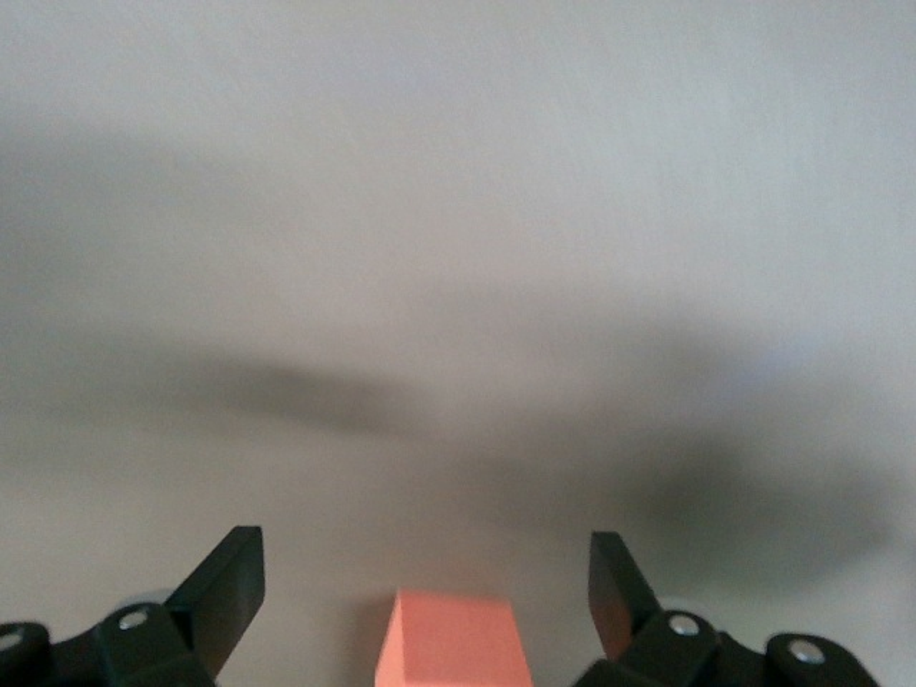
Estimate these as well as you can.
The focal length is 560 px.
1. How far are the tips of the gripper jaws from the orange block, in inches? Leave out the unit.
5.0
